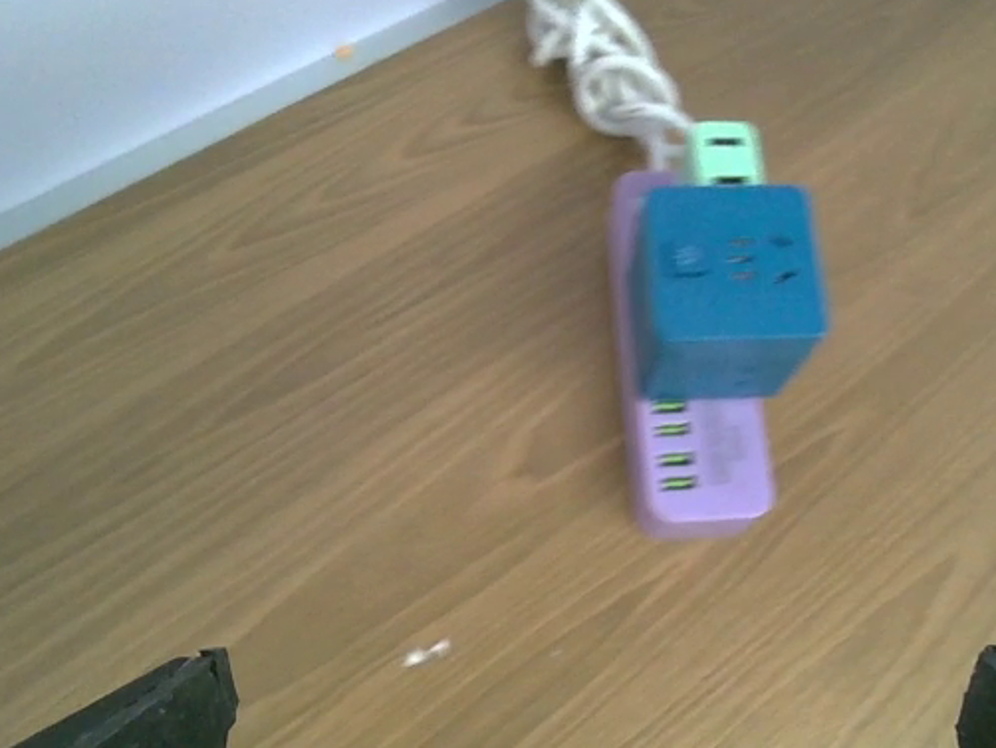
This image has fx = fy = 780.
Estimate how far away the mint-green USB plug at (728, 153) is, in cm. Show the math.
True size ~ 2.9 cm
Edges: (687, 153), (762, 153)
Size in pixels = 762 - 687 = 75 px
Distance from the camera = focal length * true size / size in pixels = 780 * 2.9 / 75 = 30.2 cm
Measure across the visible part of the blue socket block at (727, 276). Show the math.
True size ~ 7.6 cm
Edges: (725, 186), (730, 396)
Size in pixels = sqrt((730 - 725)**2 + (396 - 186)**2) = 210 px
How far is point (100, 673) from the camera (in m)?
0.278
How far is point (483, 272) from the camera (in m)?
0.361
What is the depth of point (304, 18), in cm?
39.7
